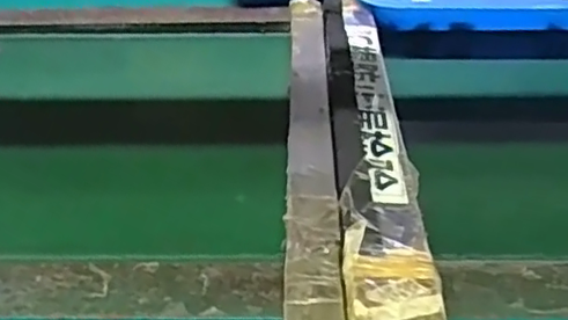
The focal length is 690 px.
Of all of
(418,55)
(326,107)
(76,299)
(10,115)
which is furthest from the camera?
(418,55)

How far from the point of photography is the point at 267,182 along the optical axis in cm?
52.3

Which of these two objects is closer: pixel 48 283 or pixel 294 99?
pixel 48 283

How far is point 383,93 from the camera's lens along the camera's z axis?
57.3 cm

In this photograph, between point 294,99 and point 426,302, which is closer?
point 426,302

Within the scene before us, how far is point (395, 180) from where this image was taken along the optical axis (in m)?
0.465

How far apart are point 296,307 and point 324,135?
18.0cm

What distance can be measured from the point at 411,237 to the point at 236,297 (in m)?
0.111

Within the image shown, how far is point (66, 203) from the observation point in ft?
1.898

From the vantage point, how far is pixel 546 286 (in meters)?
0.417

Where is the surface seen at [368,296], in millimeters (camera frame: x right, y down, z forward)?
(45, 73, 371)

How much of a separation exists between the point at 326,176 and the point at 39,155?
26.6 centimetres

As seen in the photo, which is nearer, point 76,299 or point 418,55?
point 76,299

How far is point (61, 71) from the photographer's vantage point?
72.5cm

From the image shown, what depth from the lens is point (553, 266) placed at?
43.3cm

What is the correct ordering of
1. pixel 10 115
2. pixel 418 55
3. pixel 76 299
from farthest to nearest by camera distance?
pixel 418 55
pixel 10 115
pixel 76 299

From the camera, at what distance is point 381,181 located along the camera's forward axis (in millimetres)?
464

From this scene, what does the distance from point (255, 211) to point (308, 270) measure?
10.7 centimetres

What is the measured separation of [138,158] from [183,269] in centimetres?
17.5

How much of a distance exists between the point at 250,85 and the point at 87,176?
0.816ft

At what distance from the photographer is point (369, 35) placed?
0.677 meters

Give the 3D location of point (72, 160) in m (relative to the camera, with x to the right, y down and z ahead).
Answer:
(-0.185, 0.000, 0.595)

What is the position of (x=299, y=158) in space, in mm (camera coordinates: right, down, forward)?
(11, -1, 514)
